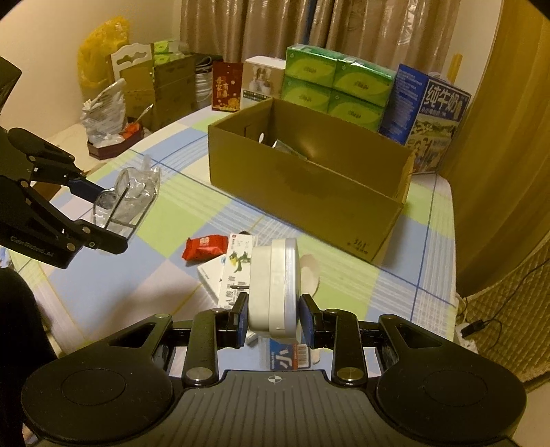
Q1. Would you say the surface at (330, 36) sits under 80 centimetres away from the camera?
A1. no

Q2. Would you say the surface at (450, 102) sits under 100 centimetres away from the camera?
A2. yes

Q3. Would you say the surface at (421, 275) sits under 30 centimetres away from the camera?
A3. no

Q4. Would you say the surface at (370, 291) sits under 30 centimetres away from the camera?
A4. no

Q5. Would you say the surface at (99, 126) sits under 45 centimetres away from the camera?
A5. no

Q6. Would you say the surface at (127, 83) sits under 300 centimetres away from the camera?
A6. yes

